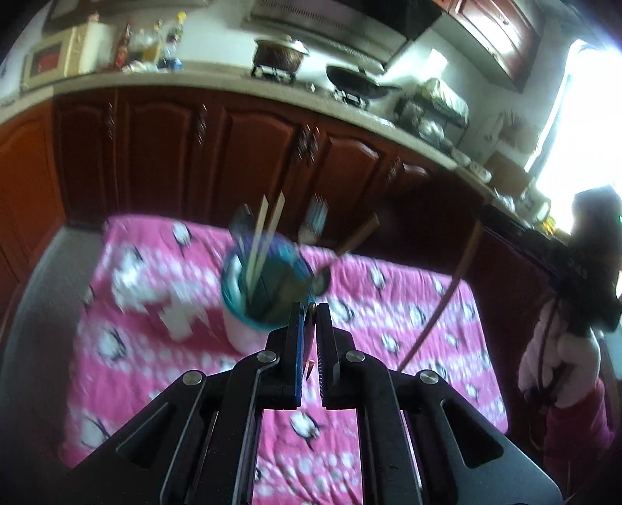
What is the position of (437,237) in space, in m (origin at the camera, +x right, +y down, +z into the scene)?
(0.707, -0.088, 1.165)

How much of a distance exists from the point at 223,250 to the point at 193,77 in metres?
0.665

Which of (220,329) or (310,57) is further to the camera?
(310,57)

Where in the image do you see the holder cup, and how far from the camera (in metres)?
(257,303), 0.312 metres

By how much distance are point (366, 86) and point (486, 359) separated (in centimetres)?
110.3

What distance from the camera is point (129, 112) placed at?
588 mm

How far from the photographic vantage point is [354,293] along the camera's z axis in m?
0.454

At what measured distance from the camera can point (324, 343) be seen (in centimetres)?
8.9

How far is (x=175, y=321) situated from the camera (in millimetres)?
290

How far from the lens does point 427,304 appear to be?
0.502 meters

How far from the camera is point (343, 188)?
104.9 centimetres

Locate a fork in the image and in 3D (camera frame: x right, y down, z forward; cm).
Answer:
(313,225), at (0.8, -3.5, 29.6)

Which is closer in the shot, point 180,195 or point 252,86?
point 252,86

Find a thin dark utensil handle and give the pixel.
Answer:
(310,311)

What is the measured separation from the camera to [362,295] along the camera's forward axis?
458mm

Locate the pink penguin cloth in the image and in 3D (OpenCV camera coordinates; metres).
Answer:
(156, 373), at (-0.198, 0.157, 0.240)

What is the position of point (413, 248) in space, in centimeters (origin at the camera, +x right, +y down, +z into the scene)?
(63.2, -3.4, 133.7)

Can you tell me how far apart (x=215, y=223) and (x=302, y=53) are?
0.869 m

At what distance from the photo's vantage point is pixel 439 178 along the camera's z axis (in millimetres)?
1094

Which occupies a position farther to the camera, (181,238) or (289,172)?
(289,172)

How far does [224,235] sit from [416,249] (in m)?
1.211
